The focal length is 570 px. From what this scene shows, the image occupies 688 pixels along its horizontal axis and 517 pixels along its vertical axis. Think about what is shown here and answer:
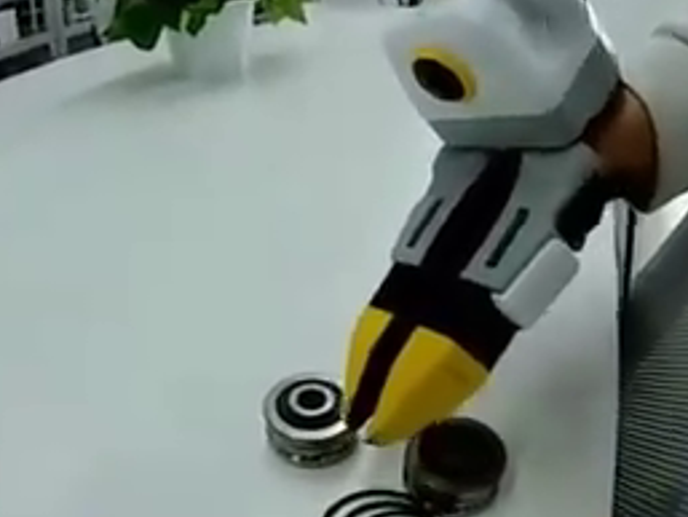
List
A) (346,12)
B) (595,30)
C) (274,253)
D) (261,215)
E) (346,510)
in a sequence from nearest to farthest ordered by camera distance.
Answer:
(595,30)
(346,510)
(274,253)
(261,215)
(346,12)

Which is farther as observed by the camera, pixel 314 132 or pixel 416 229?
pixel 314 132

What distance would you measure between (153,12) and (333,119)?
0.36 metres

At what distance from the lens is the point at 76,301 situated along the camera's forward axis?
34.6 cm

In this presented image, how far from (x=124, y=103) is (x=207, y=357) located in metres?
0.62

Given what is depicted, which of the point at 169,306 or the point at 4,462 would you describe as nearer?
the point at 4,462

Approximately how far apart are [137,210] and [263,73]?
0.51 metres

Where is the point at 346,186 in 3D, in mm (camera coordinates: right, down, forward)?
(2, -62, 489)

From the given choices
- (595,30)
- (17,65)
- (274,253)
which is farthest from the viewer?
(17,65)

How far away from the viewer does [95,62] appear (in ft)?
3.68

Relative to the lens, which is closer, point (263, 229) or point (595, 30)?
point (595, 30)

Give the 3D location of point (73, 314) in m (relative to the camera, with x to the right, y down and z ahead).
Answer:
(-0.173, 0.034, 0.333)

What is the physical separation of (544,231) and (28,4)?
9.425 feet

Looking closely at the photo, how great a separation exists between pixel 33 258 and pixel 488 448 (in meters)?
0.36

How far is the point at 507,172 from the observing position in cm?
22.4

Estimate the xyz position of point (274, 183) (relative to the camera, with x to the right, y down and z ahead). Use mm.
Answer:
(-62, -67, 500)

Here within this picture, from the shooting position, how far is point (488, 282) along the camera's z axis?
0.634 feet

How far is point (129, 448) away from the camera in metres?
0.24

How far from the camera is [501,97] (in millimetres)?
193

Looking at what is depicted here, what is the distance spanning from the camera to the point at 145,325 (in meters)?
0.32

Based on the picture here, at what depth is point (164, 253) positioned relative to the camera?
39.8 centimetres

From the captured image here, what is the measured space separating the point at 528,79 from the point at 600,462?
0.559ft

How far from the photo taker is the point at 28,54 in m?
2.28
